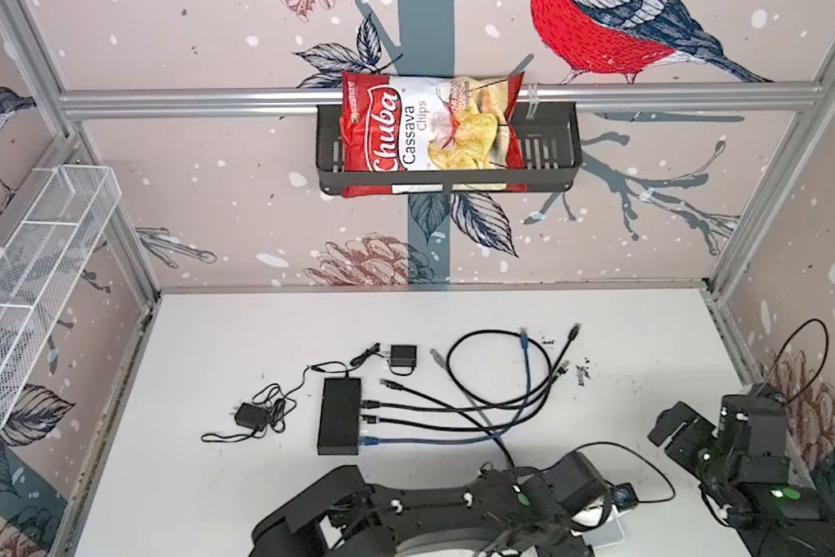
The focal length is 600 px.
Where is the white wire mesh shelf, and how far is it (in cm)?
(16, 294), 80.8 cm
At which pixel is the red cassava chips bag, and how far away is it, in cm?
(387, 122), 90.7 cm
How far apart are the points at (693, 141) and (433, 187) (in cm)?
48.8
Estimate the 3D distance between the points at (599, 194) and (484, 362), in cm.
38.8
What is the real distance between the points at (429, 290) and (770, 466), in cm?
77.4
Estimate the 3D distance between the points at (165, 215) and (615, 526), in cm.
96.7
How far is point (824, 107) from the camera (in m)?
0.962
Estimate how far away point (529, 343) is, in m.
1.146
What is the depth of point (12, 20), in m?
0.853
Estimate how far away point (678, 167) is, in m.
1.089
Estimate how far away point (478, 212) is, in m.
1.178
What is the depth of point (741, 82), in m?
0.974
